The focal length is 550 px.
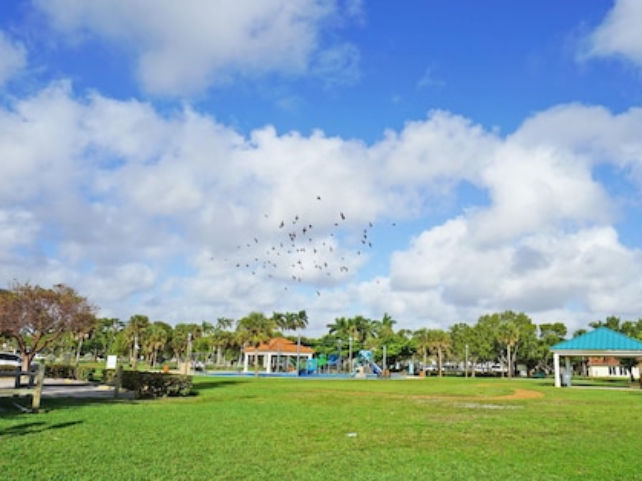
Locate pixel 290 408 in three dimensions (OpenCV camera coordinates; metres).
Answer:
(-1.06, 6.14, 20.10)

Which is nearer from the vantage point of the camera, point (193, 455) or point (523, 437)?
point (193, 455)

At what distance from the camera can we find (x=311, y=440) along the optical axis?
12.0 m

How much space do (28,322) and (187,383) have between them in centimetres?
1437

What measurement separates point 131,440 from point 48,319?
86.3 feet

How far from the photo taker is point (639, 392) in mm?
37333

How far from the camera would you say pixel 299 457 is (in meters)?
9.84

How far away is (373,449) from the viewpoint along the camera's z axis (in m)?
10.7

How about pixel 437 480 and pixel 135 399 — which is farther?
pixel 135 399

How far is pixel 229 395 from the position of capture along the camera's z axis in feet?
86.4

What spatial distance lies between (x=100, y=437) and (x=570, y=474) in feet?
29.9

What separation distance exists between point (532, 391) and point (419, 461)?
3102 cm

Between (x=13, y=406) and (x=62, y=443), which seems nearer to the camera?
(x=62, y=443)

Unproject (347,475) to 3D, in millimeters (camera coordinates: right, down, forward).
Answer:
(419, 3597, 8325)

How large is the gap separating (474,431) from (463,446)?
111 inches

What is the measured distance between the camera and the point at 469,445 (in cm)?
1138

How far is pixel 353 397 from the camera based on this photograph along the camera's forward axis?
27585 millimetres

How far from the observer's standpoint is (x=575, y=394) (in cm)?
3411

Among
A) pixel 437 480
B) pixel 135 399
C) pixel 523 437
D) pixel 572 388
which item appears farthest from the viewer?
pixel 572 388

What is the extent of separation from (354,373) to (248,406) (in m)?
57.5

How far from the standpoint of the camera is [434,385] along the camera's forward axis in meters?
45.1

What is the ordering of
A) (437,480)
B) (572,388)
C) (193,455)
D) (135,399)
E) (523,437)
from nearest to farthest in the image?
(437,480) < (193,455) < (523,437) < (135,399) < (572,388)

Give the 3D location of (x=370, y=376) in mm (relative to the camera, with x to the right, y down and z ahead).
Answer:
(6978, 18853, 75324)
